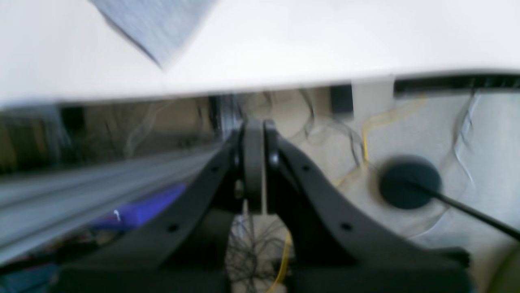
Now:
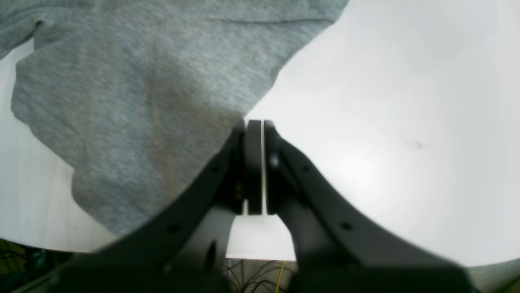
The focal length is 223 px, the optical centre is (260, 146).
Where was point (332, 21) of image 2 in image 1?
out of view
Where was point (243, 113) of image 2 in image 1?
out of view
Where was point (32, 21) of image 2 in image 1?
out of view
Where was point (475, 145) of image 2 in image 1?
out of view
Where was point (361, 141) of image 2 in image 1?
out of view
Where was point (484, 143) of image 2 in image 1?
out of view
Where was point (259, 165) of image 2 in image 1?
on the gripper
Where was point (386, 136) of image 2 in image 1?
out of view
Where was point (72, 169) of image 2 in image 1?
out of view
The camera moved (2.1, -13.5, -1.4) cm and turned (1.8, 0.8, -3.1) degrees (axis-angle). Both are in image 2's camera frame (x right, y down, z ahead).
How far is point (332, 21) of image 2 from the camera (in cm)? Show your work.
In image 1: out of view, so can't triangulate
Estimated depth ≈ 14.7 cm
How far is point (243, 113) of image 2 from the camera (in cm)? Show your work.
In image 1: out of view, so can't triangulate
Estimated depth ≈ 15.5 cm
